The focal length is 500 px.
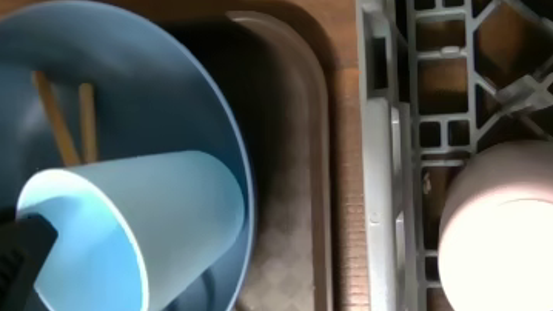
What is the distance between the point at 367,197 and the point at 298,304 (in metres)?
0.132

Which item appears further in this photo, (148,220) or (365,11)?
(148,220)

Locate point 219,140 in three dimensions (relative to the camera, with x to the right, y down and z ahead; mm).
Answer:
(-30, -8, 276)

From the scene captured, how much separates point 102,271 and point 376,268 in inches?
5.13

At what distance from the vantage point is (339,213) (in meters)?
0.271

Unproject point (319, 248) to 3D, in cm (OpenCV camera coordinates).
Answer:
(2.4, 5.1, 27.1)

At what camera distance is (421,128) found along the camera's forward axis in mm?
246

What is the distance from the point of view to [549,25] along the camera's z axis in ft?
0.709

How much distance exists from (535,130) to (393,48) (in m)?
0.090

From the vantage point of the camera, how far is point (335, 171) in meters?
0.271

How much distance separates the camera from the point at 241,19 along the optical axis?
0.895 feet

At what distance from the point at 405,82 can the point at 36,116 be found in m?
0.221

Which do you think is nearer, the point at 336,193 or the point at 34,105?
the point at 336,193

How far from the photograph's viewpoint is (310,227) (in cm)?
27.4

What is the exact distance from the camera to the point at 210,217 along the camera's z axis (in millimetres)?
234

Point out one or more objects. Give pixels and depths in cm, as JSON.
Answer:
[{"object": "inverted pink cup", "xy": [535, 253], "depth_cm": 14.3}, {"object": "dishwasher rack", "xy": [489, 23], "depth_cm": 24.0}]

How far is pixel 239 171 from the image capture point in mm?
262

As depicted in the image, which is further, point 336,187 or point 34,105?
point 34,105
